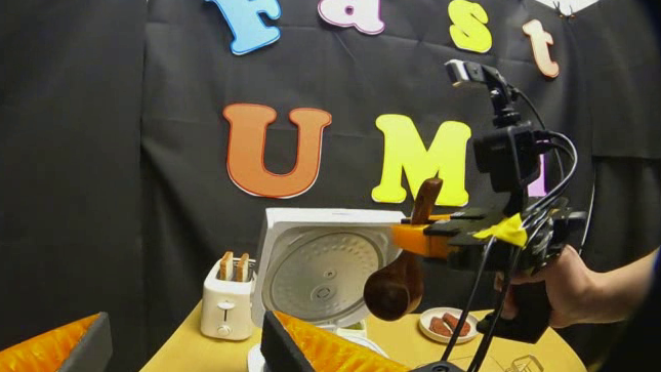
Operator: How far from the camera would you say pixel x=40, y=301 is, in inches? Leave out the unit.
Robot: 18.7
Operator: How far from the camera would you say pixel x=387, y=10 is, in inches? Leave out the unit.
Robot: 36.4
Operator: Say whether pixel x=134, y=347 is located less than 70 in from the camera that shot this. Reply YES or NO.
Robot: YES
